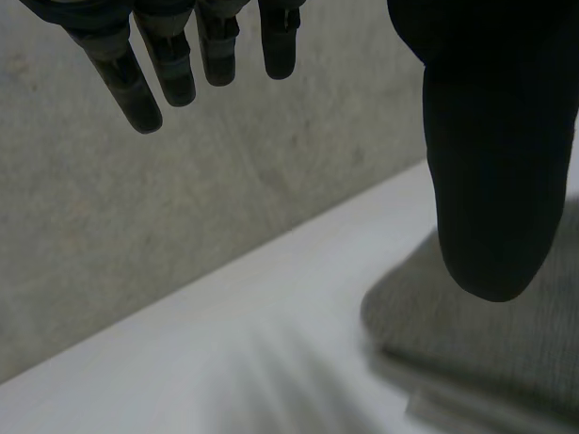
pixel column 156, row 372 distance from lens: 400 millimeters.
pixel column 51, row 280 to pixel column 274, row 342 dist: 414 millimeters.
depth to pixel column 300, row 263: 526 millimeters.
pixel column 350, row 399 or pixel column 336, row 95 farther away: Pixel column 336, row 95.
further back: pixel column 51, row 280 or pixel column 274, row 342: Pixel column 51, row 280.
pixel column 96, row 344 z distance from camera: 555 millimeters.
